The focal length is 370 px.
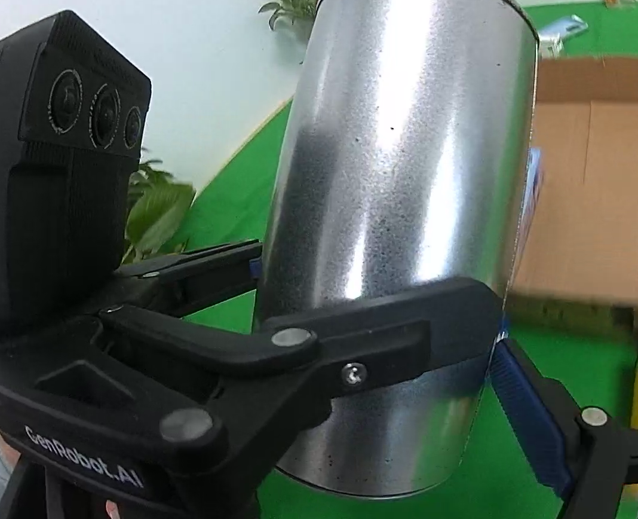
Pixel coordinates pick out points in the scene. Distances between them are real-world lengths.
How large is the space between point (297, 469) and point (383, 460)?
0.028m

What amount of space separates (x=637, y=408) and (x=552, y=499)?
3.57 inches

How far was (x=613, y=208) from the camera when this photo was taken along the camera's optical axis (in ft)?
0.886

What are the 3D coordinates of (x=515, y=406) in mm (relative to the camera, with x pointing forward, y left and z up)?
(87, -54, -43)

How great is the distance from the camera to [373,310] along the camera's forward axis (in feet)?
0.253

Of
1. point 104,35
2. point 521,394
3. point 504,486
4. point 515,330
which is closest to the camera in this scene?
point 521,394

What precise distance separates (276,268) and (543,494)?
0.259m

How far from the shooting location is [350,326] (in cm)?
7.5

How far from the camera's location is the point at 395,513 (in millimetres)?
244

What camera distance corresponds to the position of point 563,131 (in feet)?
1.177

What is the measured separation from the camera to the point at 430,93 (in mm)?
84

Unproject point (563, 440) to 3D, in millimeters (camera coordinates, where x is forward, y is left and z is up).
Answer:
(61, -53, -43)

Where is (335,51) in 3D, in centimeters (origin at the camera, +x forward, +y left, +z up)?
(9.4, -0.3, 6.0)

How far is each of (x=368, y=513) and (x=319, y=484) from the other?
216mm

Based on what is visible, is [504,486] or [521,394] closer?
[521,394]

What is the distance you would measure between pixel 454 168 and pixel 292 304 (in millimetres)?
56

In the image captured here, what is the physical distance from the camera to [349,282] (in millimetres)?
91

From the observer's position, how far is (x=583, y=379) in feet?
0.724

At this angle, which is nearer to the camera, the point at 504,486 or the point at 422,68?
the point at 422,68

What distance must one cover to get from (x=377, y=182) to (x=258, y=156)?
771 millimetres

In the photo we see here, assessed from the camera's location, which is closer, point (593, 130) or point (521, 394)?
point (521, 394)

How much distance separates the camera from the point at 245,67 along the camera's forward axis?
33.52 inches

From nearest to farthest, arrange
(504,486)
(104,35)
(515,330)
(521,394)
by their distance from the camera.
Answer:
1. (521,394)
2. (504,486)
3. (515,330)
4. (104,35)
